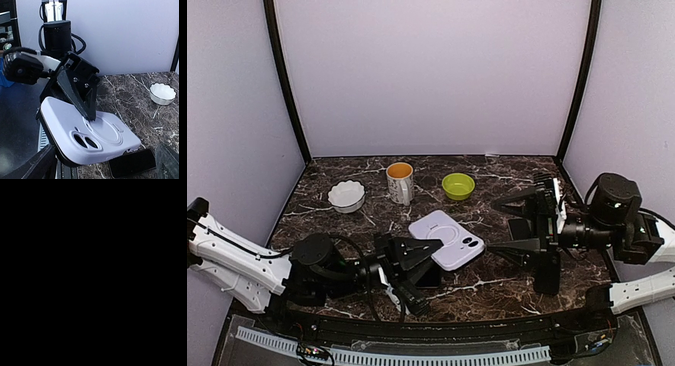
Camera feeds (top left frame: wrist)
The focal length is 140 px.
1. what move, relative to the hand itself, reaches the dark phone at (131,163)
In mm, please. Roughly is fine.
76 mm to the right / 283 mm down / 159 mm forward
